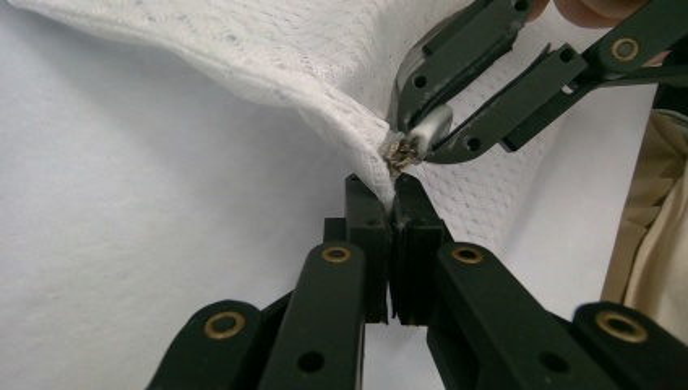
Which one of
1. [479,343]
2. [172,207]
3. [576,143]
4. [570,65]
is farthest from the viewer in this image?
[576,143]

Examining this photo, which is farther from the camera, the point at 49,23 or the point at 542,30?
the point at 542,30

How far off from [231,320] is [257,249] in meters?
0.058

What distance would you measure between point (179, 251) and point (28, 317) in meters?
0.038

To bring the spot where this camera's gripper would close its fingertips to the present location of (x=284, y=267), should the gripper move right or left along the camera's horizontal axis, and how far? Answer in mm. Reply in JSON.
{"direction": "left", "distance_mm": 30}

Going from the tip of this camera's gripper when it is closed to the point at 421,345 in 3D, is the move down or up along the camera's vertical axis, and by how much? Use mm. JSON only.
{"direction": "down", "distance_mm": 54}

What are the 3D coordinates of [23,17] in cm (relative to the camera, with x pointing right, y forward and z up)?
(-9.3, 10.2, 5.2)

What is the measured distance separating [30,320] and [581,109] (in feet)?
0.868

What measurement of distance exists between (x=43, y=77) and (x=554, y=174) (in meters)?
0.215

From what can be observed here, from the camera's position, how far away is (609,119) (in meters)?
0.219

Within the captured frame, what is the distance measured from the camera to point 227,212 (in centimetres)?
11.3

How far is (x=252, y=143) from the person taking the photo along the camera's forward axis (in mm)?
121

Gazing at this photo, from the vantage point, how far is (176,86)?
11.5cm

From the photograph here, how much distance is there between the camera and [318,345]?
49 millimetres

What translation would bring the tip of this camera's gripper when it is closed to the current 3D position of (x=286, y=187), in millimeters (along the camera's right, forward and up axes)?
(-30, 11, 5)

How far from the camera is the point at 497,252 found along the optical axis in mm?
156

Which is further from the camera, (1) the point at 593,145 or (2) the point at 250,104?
(1) the point at 593,145

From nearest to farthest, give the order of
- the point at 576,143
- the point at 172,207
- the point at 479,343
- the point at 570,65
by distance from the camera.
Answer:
the point at 479,343
the point at 570,65
the point at 172,207
the point at 576,143

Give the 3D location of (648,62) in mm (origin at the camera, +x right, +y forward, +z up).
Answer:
(78, 89, 34)

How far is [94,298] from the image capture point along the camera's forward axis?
0.095m

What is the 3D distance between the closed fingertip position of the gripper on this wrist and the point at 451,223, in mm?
53

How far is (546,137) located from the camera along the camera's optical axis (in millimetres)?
188

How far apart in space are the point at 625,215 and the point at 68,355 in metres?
0.297

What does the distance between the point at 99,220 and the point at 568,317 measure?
194 millimetres

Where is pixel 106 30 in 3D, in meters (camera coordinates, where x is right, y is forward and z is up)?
(-0.067, 0.098, 0.046)

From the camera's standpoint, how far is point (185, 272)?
0.345 feet

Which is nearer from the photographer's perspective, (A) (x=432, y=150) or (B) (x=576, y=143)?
(A) (x=432, y=150)
